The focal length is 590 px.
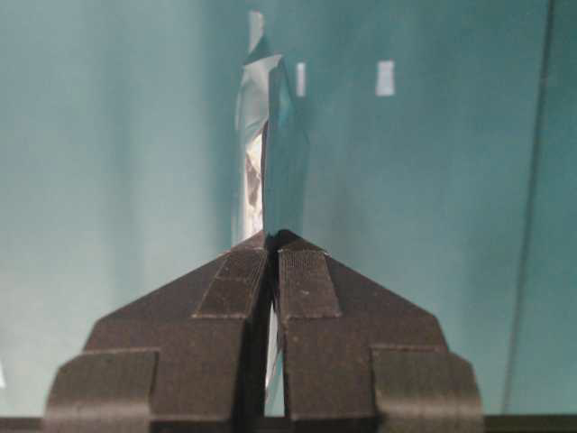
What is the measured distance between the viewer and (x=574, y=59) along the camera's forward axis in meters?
0.310

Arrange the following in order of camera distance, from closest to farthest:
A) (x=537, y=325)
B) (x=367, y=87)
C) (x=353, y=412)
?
(x=353, y=412) → (x=367, y=87) → (x=537, y=325)

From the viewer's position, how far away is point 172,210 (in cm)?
34.7

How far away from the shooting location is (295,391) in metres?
0.078

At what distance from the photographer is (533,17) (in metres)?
0.303

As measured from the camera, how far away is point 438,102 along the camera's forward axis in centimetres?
32.0

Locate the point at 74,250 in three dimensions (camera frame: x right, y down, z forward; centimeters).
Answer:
(-12.8, 1.5, 35.7)

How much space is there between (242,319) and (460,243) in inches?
10.96

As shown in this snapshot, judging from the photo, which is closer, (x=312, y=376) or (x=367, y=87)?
(x=312, y=376)

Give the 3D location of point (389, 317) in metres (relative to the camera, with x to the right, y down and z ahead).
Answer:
(0.016, 0.014, 0.089)

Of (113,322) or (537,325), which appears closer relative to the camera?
(113,322)

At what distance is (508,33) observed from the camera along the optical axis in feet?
1.005

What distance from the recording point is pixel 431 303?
363mm

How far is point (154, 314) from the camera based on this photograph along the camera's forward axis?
0.301 ft

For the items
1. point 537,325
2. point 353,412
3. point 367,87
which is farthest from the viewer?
point 537,325

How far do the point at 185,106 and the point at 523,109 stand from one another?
0.609ft

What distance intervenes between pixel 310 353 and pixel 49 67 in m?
0.292

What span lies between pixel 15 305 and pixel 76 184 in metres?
0.094

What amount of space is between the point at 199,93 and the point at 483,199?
172 millimetres

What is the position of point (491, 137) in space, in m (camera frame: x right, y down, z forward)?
(0.115, -0.049, 0.326)

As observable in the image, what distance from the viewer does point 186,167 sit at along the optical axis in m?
0.337

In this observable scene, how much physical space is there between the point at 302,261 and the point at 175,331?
4.2 centimetres

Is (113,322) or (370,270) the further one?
(370,270)
